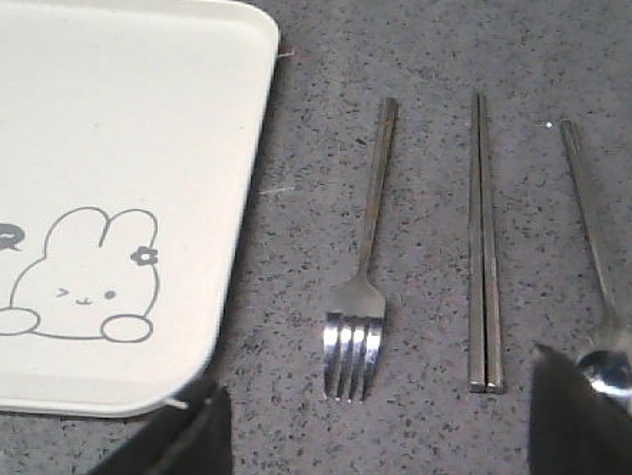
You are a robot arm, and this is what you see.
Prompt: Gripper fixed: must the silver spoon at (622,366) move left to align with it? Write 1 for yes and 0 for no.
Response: 1

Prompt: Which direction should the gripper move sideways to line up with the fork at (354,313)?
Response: Left

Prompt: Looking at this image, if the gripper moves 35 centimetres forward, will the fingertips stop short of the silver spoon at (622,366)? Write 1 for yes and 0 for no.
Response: 0

